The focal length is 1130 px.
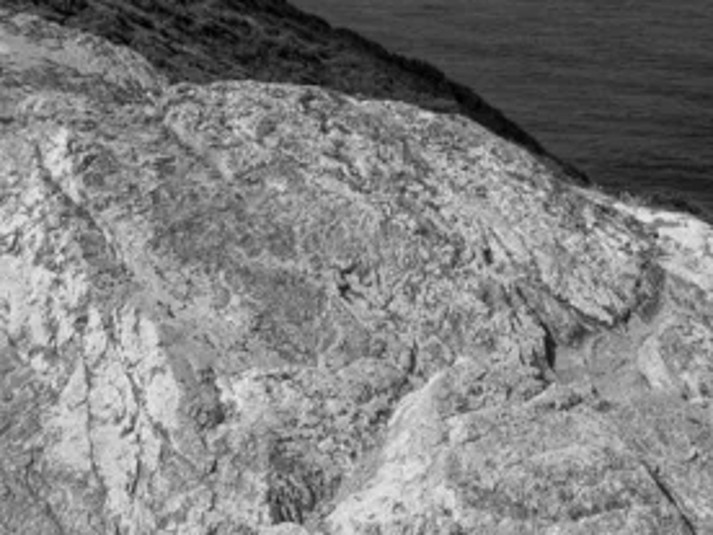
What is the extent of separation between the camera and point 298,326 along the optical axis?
9.80m

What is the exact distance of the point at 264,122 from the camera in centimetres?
1166

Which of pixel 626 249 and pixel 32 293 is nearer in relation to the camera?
pixel 32 293

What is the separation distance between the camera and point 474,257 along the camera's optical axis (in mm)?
10787

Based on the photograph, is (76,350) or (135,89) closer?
(76,350)

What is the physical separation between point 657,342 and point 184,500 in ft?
15.0

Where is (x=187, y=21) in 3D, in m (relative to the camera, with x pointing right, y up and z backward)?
(-5.09, 7.39, -33.60)

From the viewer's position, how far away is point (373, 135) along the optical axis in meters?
11.9

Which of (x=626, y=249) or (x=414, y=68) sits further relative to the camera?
(x=414, y=68)

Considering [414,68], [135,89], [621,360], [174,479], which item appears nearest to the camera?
[174,479]

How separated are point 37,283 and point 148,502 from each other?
92.4 inches

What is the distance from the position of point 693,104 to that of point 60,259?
66561 mm

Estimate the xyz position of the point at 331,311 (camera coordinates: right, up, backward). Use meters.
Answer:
(-0.22, -0.38, -9.99)

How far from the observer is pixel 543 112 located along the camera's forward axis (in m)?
70.1

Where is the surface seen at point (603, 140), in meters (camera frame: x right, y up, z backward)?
(14.36, 7.39, -65.25)

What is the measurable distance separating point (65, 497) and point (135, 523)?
598 mm

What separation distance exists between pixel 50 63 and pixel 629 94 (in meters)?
61.5

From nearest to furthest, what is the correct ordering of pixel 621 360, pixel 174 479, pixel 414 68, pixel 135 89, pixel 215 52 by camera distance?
pixel 174 479, pixel 621 360, pixel 135 89, pixel 215 52, pixel 414 68

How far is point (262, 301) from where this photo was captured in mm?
9911

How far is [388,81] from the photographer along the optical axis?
3937 centimetres

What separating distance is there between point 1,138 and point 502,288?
5039mm

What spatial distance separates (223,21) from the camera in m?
36.6

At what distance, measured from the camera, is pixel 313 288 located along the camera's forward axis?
10.1 m
